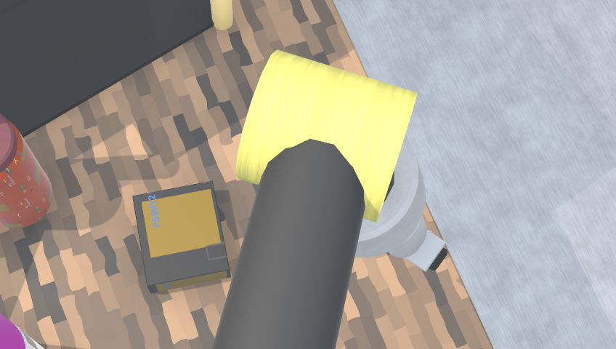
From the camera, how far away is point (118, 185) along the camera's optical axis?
0.867 metres

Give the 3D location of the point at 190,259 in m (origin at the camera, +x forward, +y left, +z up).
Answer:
(0.818, 0.102, -0.074)

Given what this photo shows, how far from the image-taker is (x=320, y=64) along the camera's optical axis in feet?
1.443

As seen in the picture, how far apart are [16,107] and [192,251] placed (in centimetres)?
22.5

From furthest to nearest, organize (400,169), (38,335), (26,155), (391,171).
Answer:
(38,335), (26,155), (400,169), (391,171)

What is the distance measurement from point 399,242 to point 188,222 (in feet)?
1.078

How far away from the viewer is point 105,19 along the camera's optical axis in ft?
3.018

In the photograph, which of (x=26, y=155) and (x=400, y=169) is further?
(x=26, y=155)

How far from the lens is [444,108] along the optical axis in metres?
1.675

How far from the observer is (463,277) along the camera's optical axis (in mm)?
1568

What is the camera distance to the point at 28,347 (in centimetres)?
70.5

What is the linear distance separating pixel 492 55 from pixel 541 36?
4.05 inches

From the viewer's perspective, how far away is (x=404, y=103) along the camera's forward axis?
16.62 inches

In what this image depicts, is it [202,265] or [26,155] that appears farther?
[202,265]

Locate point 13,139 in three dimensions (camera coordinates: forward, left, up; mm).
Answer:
(734, 229, 27)

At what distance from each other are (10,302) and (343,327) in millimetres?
293

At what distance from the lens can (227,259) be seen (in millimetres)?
820
